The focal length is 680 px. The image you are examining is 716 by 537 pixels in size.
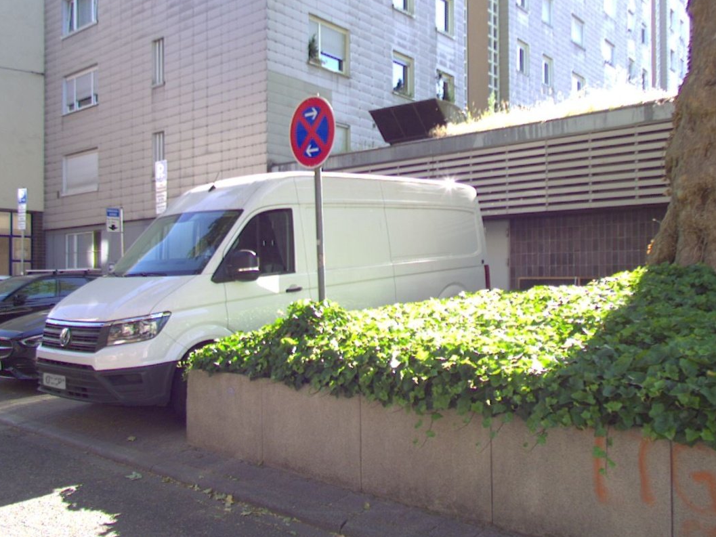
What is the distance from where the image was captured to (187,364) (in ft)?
20.6

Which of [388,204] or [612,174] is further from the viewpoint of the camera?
[612,174]

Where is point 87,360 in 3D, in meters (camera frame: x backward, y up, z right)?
(-6.07, -0.81, -2.45)

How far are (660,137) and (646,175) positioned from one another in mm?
644

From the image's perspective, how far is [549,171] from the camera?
14.1 m

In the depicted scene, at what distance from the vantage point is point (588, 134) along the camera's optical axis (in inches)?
478

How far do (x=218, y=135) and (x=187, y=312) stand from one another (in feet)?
42.2

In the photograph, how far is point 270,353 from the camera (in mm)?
5283

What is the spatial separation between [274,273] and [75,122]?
19234 mm

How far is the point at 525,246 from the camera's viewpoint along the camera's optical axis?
1384 centimetres

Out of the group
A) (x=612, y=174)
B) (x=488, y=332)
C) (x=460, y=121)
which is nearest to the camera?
(x=488, y=332)

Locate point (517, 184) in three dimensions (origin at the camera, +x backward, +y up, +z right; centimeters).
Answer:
(-1300, 156, 306)

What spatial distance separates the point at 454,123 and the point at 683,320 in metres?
11.4

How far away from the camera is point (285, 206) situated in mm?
7417

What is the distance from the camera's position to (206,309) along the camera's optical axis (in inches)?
255

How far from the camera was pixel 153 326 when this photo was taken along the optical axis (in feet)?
20.2

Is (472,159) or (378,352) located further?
(472,159)

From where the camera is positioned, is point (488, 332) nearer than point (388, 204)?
Yes

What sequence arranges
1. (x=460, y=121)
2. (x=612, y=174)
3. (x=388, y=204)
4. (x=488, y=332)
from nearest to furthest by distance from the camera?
1. (x=488, y=332)
2. (x=388, y=204)
3. (x=612, y=174)
4. (x=460, y=121)

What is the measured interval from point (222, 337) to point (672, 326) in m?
4.01

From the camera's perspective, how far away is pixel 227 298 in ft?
21.9

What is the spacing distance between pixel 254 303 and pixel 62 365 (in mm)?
1939

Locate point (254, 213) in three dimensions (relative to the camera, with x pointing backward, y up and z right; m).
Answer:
(-7.07, 0.56, -1.09)
